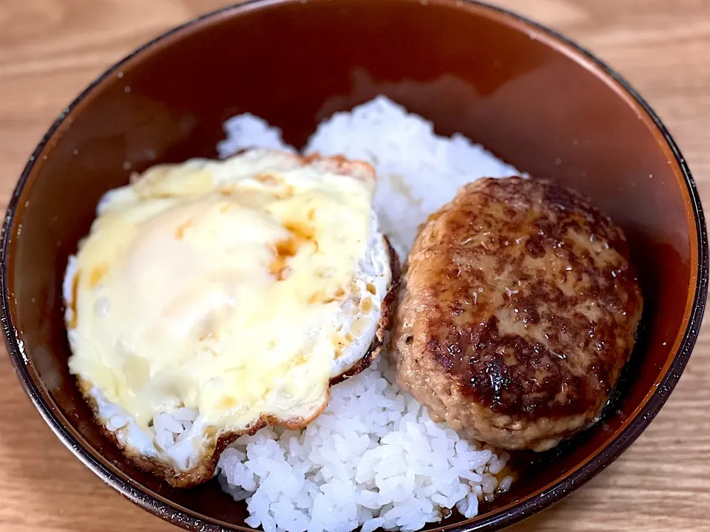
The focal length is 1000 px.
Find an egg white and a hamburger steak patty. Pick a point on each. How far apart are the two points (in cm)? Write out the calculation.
Egg white: at (189, 425), depth: about 27.6 cm
Hamburger steak patty: at (515, 312), depth: about 27.2 cm
Offset in the image plane: about 9.5 cm
Depth offset = 27.6 - 27.2 = 0.4 cm
Total distance = sqrt(offset in the image plane^2 + depth offset^2) = sqrt(9.5^2 + 0.4^2) = 9.5 cm
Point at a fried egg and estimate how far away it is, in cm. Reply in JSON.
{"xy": [226, 301], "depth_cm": 27.8}
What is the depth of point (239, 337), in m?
0.275
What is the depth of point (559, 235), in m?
0.288
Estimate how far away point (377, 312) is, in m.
0.280
